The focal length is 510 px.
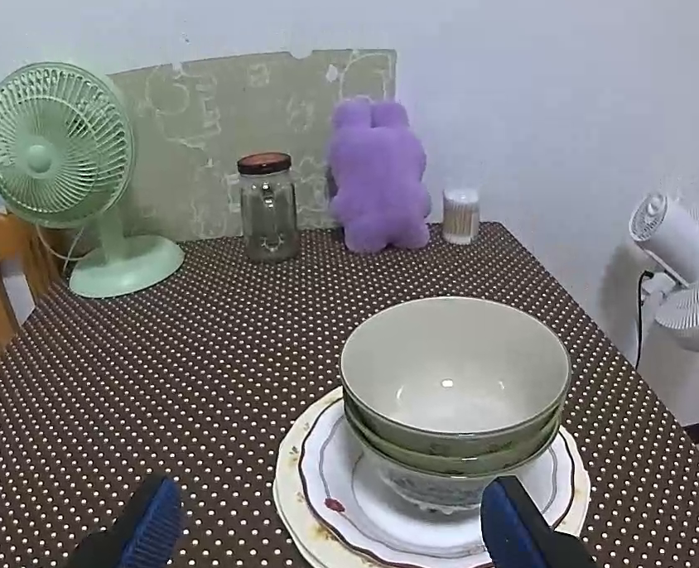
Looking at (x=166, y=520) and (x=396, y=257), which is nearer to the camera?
(x=166, y=520)

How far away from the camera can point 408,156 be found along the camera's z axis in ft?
2.306

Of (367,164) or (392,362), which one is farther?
(367,164)

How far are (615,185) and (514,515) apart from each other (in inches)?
36.10

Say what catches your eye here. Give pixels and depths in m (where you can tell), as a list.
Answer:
- brown dotted table [168, 363]: 0.489 m
- small container [462, 214]: 0.726 m
- glass jar [269, 210]
- purple plush toy [381, 181]: 0.691 m
- green fan [56, 173]: 0.513 m

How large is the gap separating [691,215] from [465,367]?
662mm

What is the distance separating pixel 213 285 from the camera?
64.1 cm

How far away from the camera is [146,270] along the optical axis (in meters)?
0.663

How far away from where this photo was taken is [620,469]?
34.5cm

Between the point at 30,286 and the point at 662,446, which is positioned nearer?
the point at 662,446

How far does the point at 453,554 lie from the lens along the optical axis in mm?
245

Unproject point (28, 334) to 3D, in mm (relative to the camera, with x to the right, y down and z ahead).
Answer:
(-401, 53, 549)

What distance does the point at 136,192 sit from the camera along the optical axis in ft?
2.467

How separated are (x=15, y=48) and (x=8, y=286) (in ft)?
1.368

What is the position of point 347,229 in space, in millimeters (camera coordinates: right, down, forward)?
(-3, -76, 710)

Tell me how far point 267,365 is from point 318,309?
4.60 inches

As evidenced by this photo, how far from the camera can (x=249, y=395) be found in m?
0.443

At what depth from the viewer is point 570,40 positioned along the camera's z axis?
725mm
